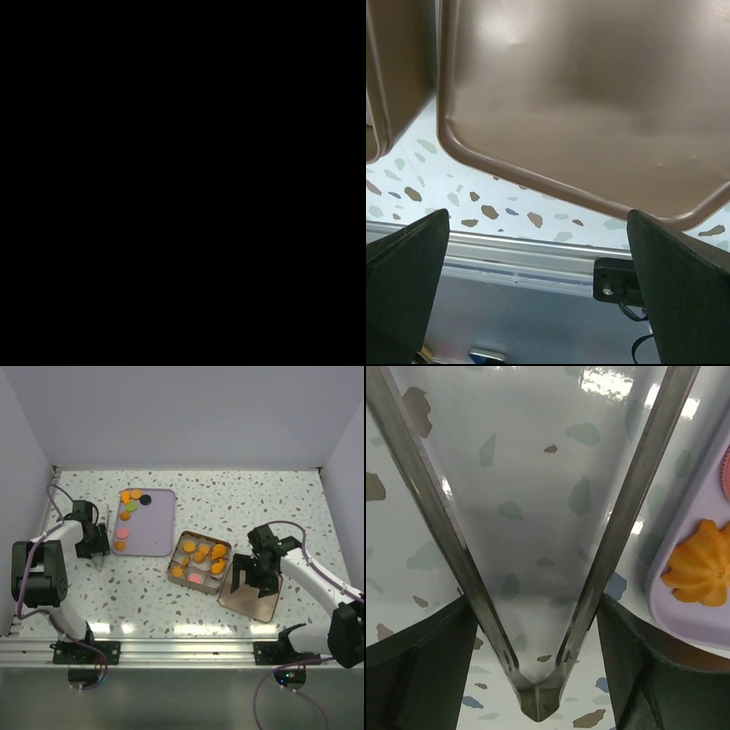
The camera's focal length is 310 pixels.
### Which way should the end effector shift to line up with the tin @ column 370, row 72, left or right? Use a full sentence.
Compared with the jaws, the tin @ column 370, row 72 is off to the left.

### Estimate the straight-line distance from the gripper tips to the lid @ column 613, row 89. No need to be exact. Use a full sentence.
The separation between the fingertips and the lid @ column 613, row 89 measures 8 cm.

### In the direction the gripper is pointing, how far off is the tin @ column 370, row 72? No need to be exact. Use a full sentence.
Ignoring sideways offset, the tin @ column 370, row 72 is ahead of the fingertips along the gripper's axis by 3 cm.

